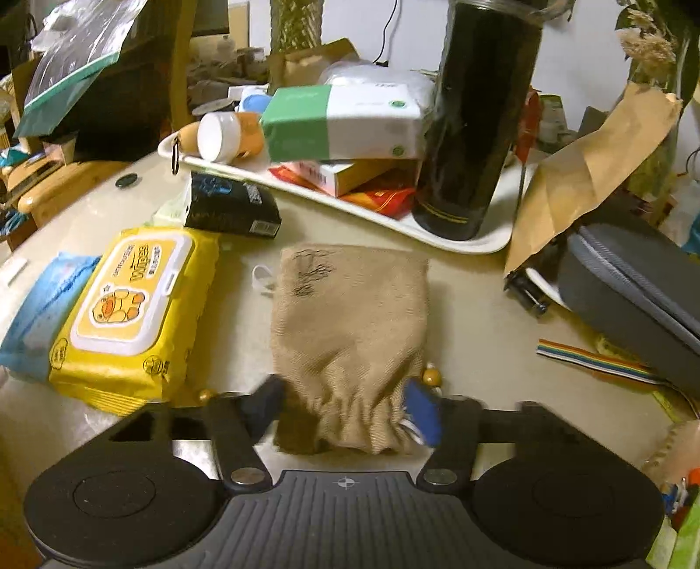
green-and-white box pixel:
(346, 123)
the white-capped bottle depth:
28 centimeters
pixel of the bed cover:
can't see any bed cover
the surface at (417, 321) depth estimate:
18 centimeters
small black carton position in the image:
(232, 210)
